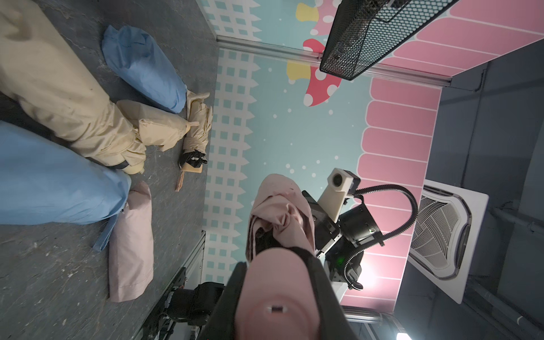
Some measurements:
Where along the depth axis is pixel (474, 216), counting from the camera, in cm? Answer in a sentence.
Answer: The distance from the camera to pixel (474, 216) is 159.5cm.
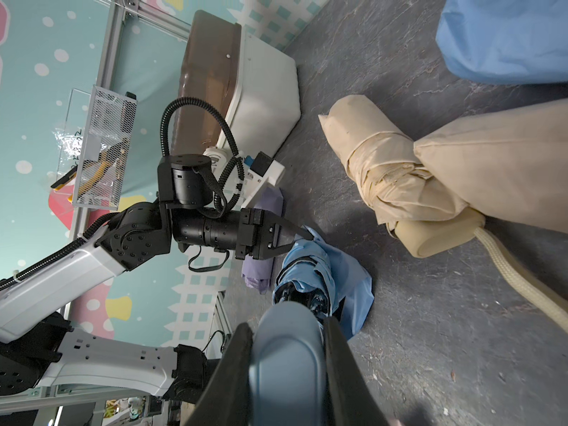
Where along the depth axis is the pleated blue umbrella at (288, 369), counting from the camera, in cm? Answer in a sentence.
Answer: The distance from the camera to the pleated blue umbrella at (288, 369) is 7.2cm.
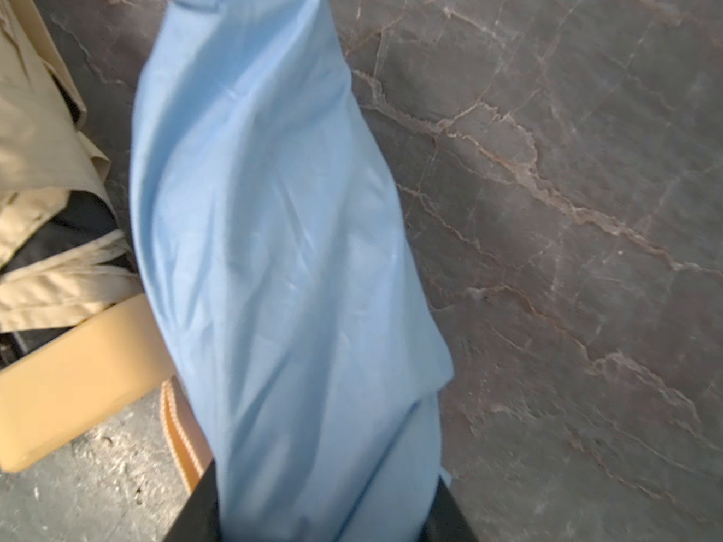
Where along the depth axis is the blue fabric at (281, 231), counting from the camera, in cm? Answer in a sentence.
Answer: The distance from the camera to the blue fabric at (281, 231) is 6.3cm.
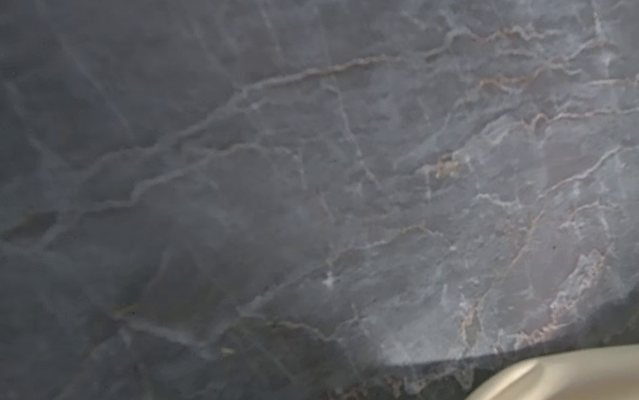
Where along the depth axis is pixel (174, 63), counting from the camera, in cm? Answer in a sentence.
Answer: The distance from the camera to pixel (174, 63) is 7.7cm.
